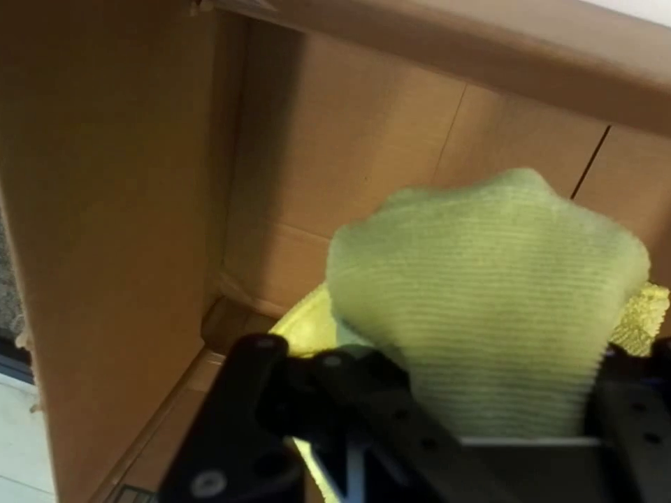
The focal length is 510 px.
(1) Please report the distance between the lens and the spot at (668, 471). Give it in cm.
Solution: About 7.6 centimeters from the camera.
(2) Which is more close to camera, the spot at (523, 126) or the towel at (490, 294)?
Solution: The towel at (490, 294) is closer.
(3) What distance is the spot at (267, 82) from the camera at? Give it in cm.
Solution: About 40.1 centimeters.
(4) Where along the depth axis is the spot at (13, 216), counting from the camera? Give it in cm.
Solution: The camera is 19.0 centimeters from the spot at (13, 216).
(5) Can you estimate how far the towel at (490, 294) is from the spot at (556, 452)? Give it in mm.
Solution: I'd say 45 millimeters.
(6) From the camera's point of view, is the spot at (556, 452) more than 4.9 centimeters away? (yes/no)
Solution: yes
